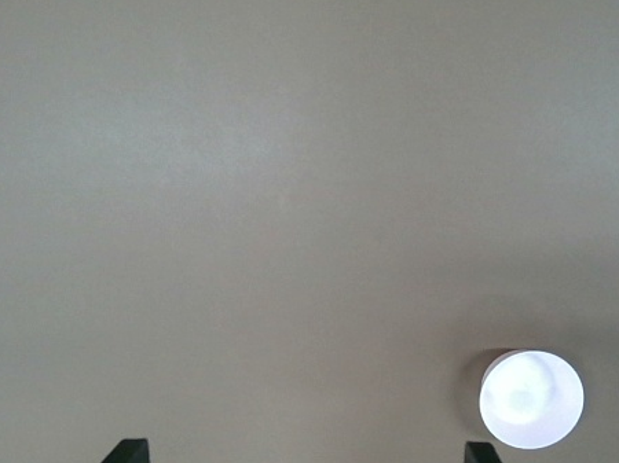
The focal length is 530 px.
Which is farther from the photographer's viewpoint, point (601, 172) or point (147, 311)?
point (147, 311)

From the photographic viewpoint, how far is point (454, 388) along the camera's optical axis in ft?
2.08

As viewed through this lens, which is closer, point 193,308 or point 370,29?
point 370,29

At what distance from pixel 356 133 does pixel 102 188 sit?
0.31 m

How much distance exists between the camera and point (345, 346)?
2.112 ft

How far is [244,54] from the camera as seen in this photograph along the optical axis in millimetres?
627

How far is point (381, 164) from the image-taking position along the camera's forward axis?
0.62 m

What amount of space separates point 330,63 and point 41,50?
13.25 inches

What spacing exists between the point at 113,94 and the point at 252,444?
1.504 ft

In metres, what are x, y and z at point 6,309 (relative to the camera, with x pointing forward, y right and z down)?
(0.683, -0.380, 0.099)

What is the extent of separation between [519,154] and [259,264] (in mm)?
329

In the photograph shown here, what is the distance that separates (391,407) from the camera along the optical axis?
64.4 cm

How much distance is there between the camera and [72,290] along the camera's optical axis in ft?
2.21

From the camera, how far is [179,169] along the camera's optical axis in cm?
64.6

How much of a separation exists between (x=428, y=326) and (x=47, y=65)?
54.4 cm

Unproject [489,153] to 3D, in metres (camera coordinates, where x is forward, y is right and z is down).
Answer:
(0.608, 0.207, -0.090)

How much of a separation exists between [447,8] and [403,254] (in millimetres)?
279

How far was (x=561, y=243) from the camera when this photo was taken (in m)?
0.61

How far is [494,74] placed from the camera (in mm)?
601

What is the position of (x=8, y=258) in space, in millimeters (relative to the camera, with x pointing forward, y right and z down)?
(677, -371, 35)
